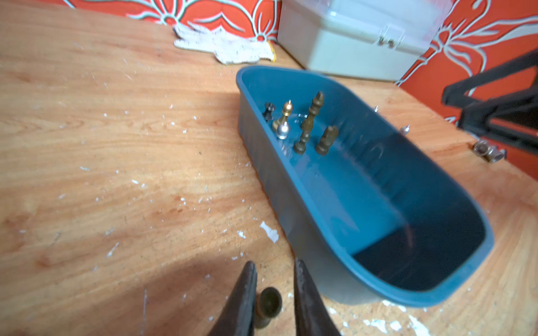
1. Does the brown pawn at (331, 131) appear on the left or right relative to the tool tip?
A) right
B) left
A
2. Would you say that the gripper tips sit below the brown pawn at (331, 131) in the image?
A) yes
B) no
A
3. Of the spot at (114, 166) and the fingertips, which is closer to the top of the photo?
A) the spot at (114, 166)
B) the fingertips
A
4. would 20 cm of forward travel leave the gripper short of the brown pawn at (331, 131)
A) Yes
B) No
B
